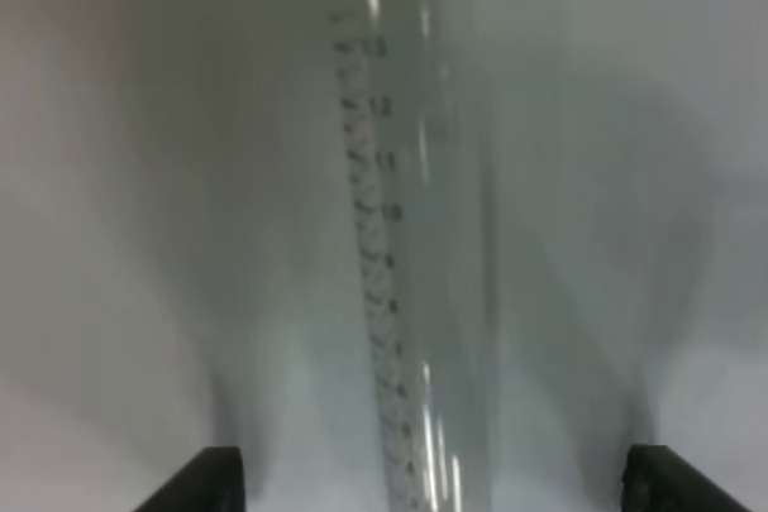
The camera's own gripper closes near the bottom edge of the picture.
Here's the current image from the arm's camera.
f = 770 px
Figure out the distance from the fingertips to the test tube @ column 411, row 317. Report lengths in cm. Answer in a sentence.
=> The distance from the fingertips to the test tube @ column 411, row 317 is 2.8 centimeters.
